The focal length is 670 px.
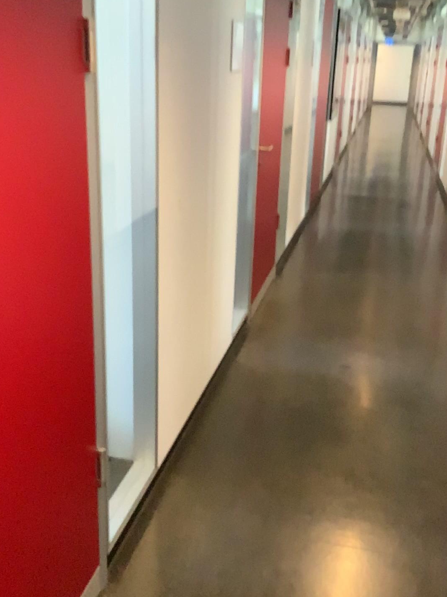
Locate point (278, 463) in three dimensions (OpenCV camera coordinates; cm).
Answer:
(22, 67, 275)

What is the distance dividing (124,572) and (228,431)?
0.91 meters

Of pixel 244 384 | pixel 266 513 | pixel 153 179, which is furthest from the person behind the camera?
pixel 244 384

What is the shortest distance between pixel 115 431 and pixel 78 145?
841 mm

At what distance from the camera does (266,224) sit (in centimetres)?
427

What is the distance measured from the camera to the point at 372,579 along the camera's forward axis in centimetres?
216

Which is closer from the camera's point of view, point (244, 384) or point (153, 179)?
point (153, 179)

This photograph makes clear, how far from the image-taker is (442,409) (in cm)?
323

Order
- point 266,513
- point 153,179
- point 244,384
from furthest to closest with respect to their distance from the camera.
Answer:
point 244,384, point 266,513, point 153,179

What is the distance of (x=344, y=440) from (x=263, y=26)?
224cm

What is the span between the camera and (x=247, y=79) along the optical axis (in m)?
3.57

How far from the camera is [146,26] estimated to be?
6.30 feet

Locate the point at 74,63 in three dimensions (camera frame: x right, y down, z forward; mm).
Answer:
(-339, -533, 1519)

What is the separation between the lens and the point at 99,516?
6.52ft

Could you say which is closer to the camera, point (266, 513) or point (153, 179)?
point (153, 179)

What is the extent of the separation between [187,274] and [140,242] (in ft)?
2.20

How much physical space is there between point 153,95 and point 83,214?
51 centimetres

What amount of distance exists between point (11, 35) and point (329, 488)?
6.53ft

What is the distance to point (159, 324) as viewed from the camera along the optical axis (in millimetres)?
2284

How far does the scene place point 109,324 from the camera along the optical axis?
1850 millimetres

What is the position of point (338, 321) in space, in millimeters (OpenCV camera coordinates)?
(727, 145, 4248)

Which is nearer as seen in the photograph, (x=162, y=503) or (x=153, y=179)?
(x=153, y=179)

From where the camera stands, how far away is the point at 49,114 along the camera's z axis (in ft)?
4.65
